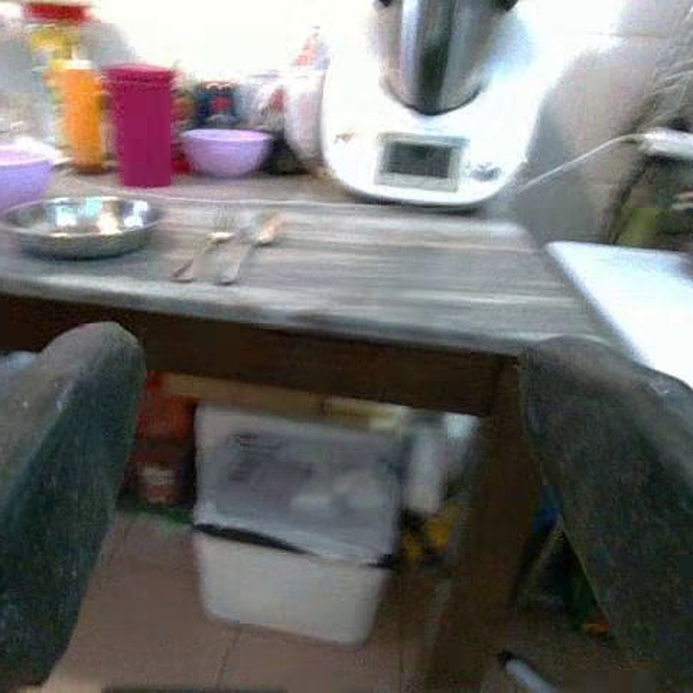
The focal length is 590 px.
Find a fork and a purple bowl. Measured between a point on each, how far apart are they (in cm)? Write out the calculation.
Fork: pixel (223, 231), depth: about 64.7 cm
Purple bowl: pixel (217, 152), depth: about 89.9 cm
Offset in the image plane: about 17.0 cm
Depth offset = 89.9 - 64.7 = 25.2 cm
Distance = sqrt(offset in the image plane^2 + depth offset^2) = sqrt(17.0^2 + 25.2^2) = 30.4 cm
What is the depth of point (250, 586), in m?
0.907
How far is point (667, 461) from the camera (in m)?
0.065
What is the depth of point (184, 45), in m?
1.038
